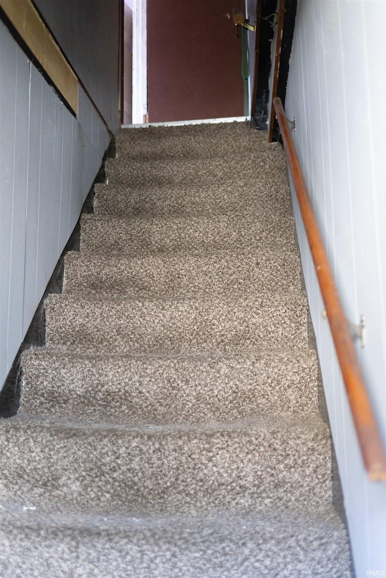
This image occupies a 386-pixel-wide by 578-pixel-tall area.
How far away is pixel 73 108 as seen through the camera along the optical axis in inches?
90.4

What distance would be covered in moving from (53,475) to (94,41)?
2.66 meters

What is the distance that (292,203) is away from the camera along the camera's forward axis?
2.27 meters

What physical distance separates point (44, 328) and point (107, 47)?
235 centimetres

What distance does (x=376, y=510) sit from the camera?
885 millimetres

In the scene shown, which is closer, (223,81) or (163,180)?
(163,180)

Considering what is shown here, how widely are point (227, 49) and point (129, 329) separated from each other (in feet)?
12.2

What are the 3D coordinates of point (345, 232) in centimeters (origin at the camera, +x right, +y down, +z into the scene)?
(39, -14, 113)

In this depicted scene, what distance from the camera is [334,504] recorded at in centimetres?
121

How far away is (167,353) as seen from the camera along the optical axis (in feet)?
5.57

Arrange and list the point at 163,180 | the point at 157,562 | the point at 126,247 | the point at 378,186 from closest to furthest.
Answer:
the point at 378,186, the point at 157,562, the point at 126,247, the point at 163,180

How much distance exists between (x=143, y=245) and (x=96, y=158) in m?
0.86

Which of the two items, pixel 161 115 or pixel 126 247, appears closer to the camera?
pixel 126 247

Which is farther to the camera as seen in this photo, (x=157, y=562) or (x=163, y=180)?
(x=163, y=180)

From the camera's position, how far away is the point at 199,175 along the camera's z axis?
2.62 metres

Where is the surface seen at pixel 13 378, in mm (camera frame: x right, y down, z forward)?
(-629, 314, 1553)

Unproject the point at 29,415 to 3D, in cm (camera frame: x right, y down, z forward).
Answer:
(-56, 44, 153)

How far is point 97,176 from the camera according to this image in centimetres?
272

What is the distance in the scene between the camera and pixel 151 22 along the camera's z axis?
462 cm

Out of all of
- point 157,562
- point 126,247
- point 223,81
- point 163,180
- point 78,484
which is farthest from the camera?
point 223,81

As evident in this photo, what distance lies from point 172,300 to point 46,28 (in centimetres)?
138

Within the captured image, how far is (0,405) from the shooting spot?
1.50 metres

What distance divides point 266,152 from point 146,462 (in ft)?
6.52
